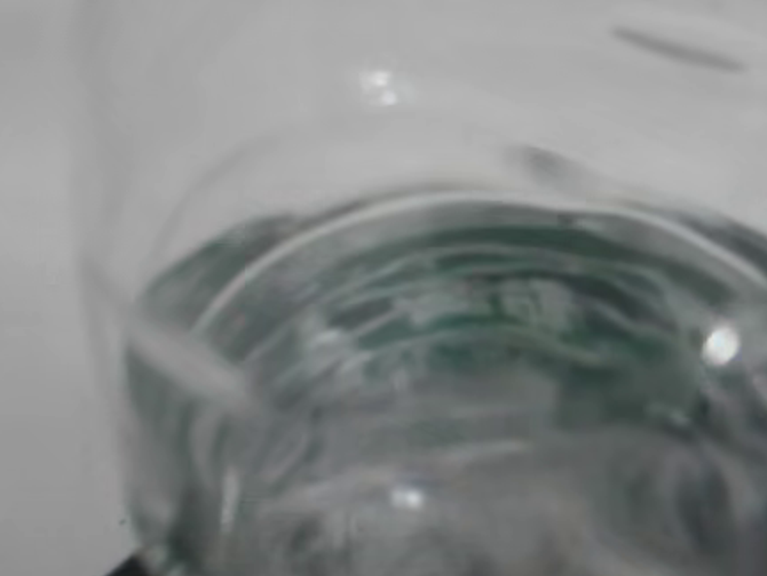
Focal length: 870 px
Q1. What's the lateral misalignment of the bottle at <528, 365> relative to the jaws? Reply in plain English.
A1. About 11 millimetres to the right, I think.

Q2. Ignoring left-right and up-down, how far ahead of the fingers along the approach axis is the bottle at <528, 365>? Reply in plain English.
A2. About 91 millimetres, forward only.

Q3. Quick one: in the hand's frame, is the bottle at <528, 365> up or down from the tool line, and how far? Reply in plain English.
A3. Go 29 millimetres down.

